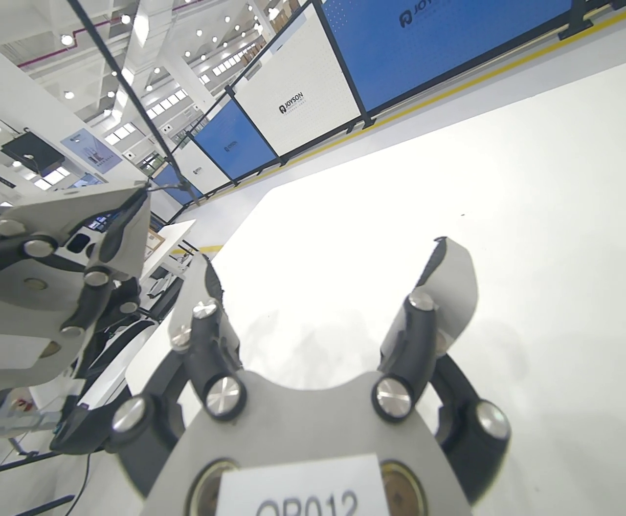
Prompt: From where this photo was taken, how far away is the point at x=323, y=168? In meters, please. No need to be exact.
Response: In this image, the depth of the point at x=323, y=168 is roughly 2.17 m.

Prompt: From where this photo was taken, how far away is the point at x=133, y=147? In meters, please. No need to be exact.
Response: In this image, the depth of the point at x=133, y=147 is roughly 4.72 m.

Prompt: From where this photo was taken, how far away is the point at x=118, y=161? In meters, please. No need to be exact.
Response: In this image, the depth of the point at x=118, y=161 is roughly 3.40 m.

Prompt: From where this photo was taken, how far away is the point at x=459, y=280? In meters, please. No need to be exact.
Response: In this image, the depth of the point at x=459, y=280 is roughly 0.08 m.

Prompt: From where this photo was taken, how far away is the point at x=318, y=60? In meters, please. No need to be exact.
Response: In this image, the depth of the point at x=318, y=60 is roughly 1.97 m.

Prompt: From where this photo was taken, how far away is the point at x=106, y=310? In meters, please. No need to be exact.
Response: In this image, the depth of the point at x=106, y=310 is roughly 0.13 m.

